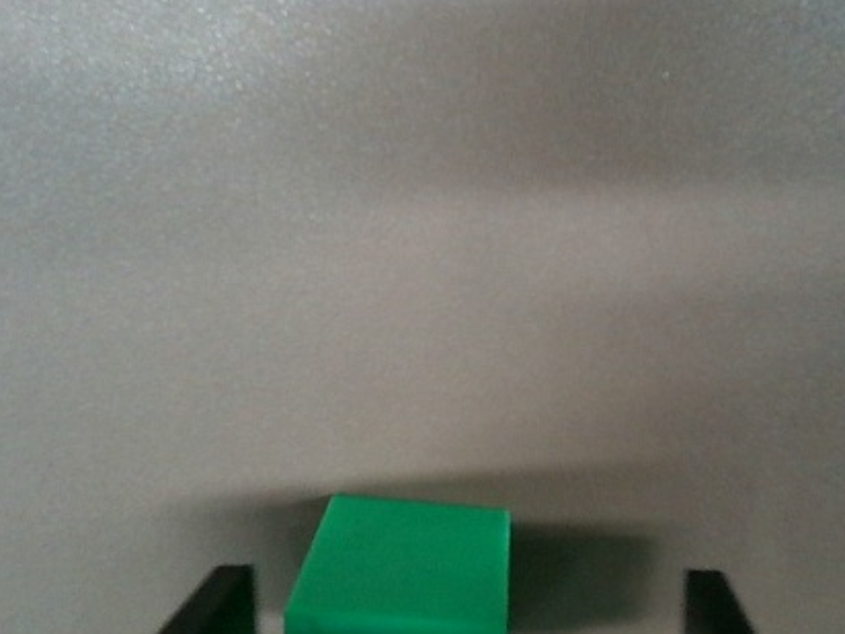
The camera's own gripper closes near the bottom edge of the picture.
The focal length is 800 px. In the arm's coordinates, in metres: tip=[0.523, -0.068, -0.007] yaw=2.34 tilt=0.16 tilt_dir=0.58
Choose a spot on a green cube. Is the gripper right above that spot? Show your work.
Green cube: pixel (398, 598)
Going straight down, the gripper lands at: (471, 625)
Offset right in the image ≈ -0.007 m
Offset up in the image ≈ 0.025 m
Image right, in the arm's axes = (cos(yaw), sin(yaw)) = (cos(2.34), sin(2.34)) = (-0.696, 0.718)
Image up, in the arm's axes = (-sin(yaw), cos(yaw)) = (-0.718, -0.696)
Move = offset right × image right + offset up × image up = -0.007 × (-0.696, 0.718) + 0.025 × (-0.718, -0.696) = (-0.013, -0.022) m
Goal = tip + move = (0.523, -0.068) + (-0.013, -0.022) = (0.510, -0.090) m
Length of the move = √((-0.013)² + (-0.022)²) = 0.026 m
Lined up (within 0.02 m)? 0.026 ≥ 0.02, so no
